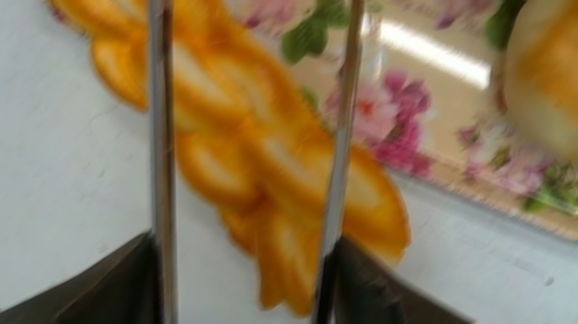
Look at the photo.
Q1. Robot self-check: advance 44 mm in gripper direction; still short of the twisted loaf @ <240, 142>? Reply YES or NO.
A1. YES

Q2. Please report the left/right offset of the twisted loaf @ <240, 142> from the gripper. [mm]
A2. 5 to the left

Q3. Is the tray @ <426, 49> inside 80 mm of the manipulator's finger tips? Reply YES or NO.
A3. NO

